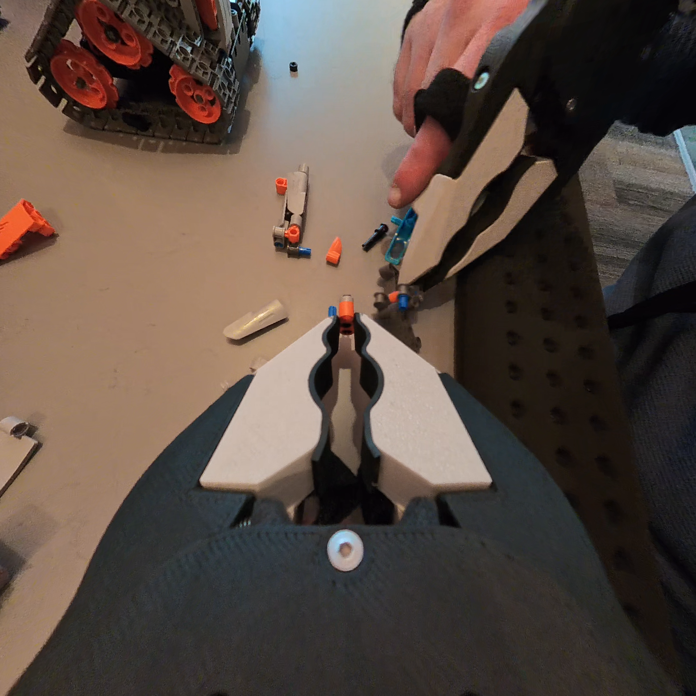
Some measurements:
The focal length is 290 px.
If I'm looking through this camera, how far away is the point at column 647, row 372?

roughly 19.6cm

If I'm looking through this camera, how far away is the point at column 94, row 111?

roughly 22.3cm

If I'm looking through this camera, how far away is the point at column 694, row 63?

roughly 21.2cm

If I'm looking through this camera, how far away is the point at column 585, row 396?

roughly 16.8cm

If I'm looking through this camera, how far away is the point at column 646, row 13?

roughly 12.5cm

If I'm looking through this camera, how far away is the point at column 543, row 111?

roughly 14.5cm

